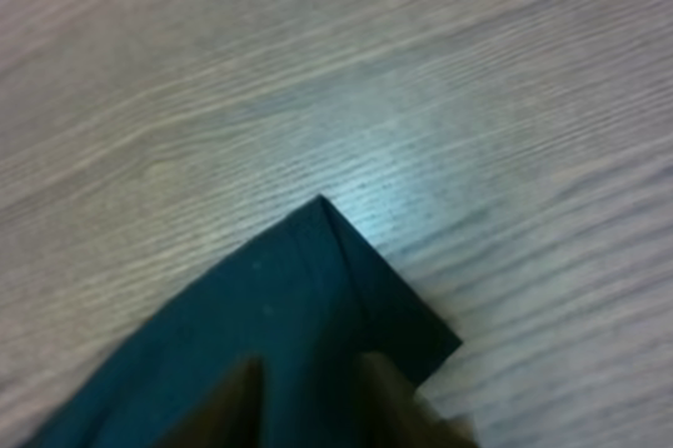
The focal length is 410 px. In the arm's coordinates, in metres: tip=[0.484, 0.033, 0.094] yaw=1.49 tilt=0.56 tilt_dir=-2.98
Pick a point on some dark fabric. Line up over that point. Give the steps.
Dark fabric: at (303, 302)
Spot straight below the gripper: (341, 321)
Offset right in the picture ≈ -0.019 m
Offset up in the picture ≈ 0.009 m
Picture right, in the arm's axes = (cos(yaw), sin(yaw)) = (cos(1.49), sin(1.49)) = (0.081, 0.997)
Picture up, in the arm's axes = (-sin(yaw), cos(yaw)) = (-0.997, 0.081)
Move = offset right × picture right + offset up × picture up = -0.019 × (0.081, 0.997) + 0.009 × (-0.997, 0.081) = (-0.011, -0.018) m
New position = tip + move = (0.484, 0.033) + (-0.011, -0.018) = (0.473, 0.015) m
Length of the move = √((-0.011)² + (-0.018)²) = 0.021 m
Lined up to begin with (within 0.02 m)? 0.021 ≥ 0.02, so no
